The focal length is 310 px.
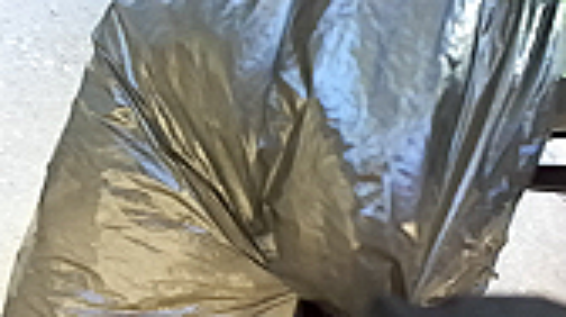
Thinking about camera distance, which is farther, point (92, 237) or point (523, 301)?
point (92, 237)

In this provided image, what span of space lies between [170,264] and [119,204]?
3.5cm

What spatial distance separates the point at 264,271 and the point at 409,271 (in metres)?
0.060

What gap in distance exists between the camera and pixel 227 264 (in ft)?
0.443

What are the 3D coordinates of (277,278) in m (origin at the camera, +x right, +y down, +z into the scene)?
(-0.002, 0.051, 0.129)

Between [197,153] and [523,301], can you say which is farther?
[197,153]

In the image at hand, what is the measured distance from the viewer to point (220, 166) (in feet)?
0.446

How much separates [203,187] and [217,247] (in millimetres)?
27

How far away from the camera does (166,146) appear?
0.139 metres

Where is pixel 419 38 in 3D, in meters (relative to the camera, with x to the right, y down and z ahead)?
(0.056, -0.049, 0.124)

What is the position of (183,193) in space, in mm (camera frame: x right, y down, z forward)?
(-44, 16, 134)

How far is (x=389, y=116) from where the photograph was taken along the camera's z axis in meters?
0.122

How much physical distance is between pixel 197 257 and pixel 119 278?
0.035m

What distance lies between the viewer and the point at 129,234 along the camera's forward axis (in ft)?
0.438

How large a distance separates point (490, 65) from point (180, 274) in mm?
165

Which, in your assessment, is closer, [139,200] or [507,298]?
[507,298]

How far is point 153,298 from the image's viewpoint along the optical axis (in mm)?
135

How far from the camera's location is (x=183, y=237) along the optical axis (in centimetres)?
13.3

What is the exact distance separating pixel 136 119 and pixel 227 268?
7.9 cm

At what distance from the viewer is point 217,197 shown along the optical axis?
0.443ft

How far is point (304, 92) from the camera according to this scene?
0.127m
